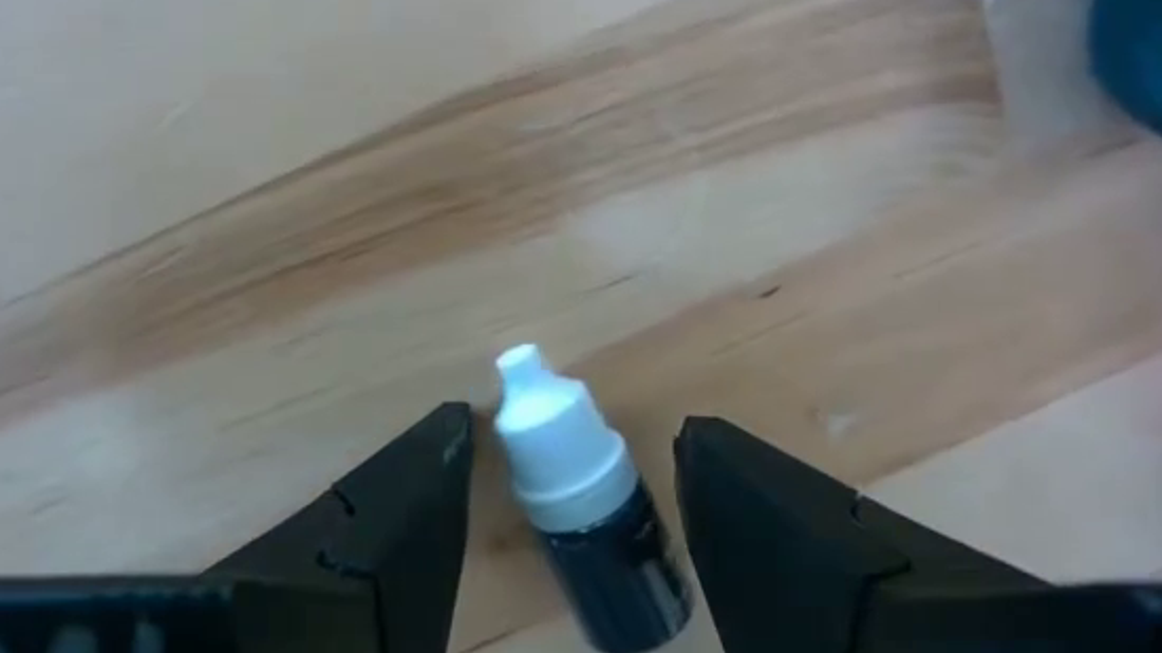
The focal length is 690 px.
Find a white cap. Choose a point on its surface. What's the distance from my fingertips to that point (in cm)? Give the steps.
Where the fingertips would meet: at (576, 436), depth ≈ 11.0 cm
White cap: at (575, 476), depth ≈ 9.8 cm
Forward = object depth - fingertip depth = 9.8 - 11.0 = -1.2 cm
Right of the fingertips ≈ -0.1 cm
Down from the fingertips ≈ 0.4 cm
Distance = sqrt(forward^2 + right^2 + down^2) = sqrt((-1.2)^2 + (-0.1)^2 + 0.4^2) = 1.3 cm
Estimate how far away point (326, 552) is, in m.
0.061
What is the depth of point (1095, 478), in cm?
11.4
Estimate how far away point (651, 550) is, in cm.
10.4
